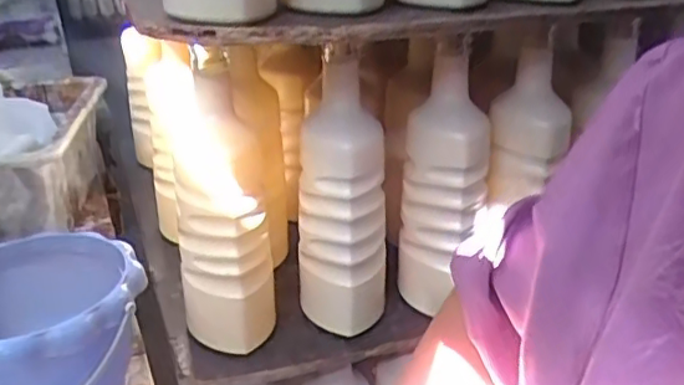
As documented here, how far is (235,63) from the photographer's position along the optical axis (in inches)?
21.73

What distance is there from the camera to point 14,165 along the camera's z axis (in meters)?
0.664

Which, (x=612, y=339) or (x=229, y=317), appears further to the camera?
(x=229, y=317)

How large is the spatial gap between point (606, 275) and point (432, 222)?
28.0 cm

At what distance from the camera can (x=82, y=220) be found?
87.0cm

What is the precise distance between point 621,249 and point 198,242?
33.5 centimetres

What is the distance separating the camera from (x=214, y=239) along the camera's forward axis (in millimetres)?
515

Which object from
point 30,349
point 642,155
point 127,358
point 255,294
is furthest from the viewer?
point 127,358

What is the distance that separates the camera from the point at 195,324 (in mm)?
573

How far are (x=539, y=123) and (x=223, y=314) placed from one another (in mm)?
297

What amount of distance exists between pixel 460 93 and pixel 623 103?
0.871 ft

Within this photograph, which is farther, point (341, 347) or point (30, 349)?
point (341, 347)

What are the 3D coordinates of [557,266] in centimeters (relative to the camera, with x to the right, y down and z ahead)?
(9.4, 3.2, 30.0)

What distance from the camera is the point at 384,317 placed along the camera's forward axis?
0.595 metres

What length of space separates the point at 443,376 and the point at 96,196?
65.5 centimetres

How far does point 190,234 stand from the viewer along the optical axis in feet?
1.736

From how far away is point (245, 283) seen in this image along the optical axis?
53.3cm

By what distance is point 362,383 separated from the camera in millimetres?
641

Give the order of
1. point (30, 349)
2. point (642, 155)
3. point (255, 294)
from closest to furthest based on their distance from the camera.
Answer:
1. point (642, 155)
2. point (30, 349)
3. point (255, 294)

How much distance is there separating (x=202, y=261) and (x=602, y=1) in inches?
14.16

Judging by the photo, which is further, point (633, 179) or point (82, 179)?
point (82, 179)

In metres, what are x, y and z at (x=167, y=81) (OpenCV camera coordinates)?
(-0.178, -0.113, 0.703)

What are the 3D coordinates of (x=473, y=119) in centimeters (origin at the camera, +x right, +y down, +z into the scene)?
(10.2, -5.7, 53.7)
